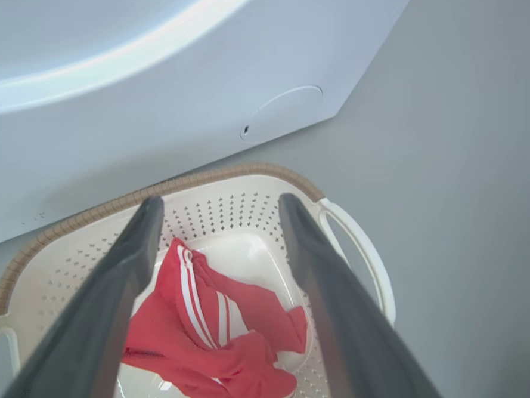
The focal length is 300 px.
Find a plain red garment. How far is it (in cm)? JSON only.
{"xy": [211, 329], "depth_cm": 29.6}
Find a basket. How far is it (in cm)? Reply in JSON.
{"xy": [222, 210], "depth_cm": 33.6}
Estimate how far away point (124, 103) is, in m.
0.24
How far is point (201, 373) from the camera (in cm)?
26.5
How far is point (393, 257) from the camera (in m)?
0.40
